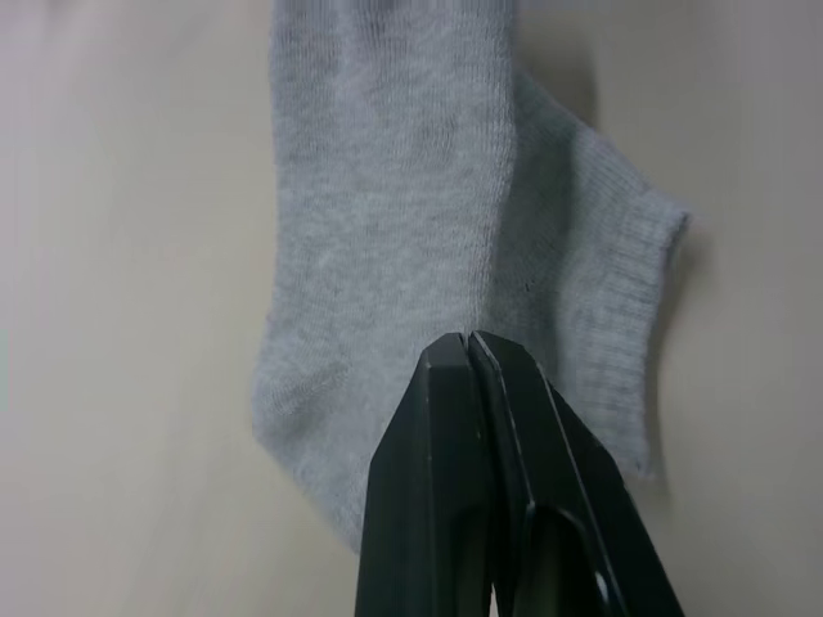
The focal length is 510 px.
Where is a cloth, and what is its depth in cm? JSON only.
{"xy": [450, 202], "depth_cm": 11.8}
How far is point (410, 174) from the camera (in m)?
0.127
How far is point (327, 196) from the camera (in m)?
0.147
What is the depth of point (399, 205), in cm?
12.9
